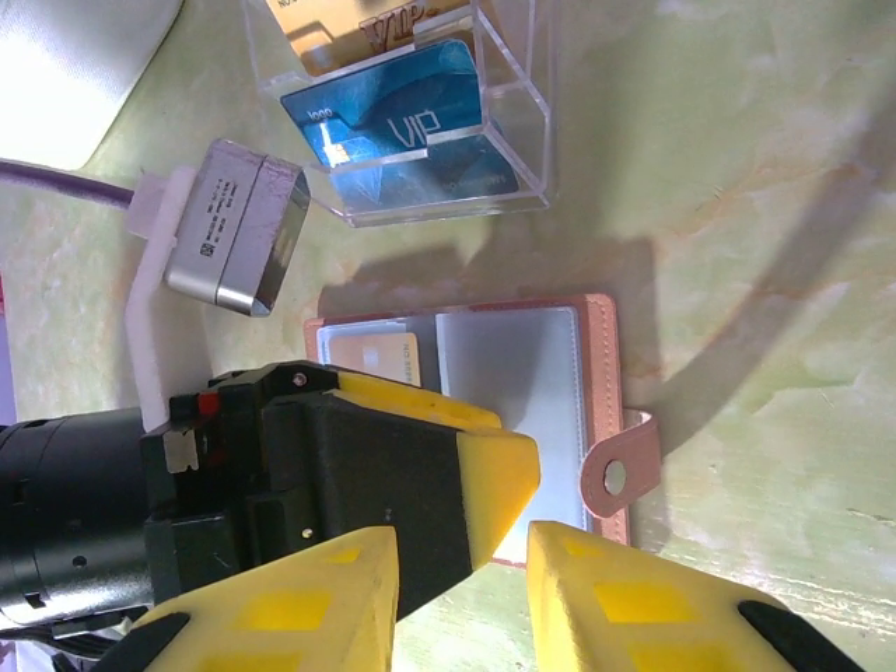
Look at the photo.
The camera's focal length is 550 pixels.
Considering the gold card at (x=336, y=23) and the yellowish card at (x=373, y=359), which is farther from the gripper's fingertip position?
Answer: gold card
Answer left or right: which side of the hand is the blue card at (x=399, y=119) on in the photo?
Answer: left
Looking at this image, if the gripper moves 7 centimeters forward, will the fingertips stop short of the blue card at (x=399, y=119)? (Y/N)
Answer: Y
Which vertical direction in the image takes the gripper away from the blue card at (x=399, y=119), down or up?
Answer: down
